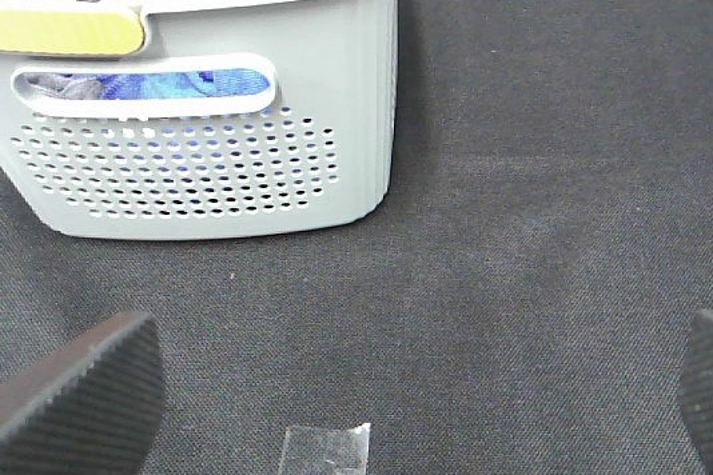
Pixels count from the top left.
On which side, left or right, of the fingers is the grey perforated basket at pixel <202, 162>?
Left, as far as I can tell.
Project the fingertip-to-grey perforated basket at pixel <202, 162> vector onto the approach axis: how long is it? No need to be exact.
Looks like 25 cm.
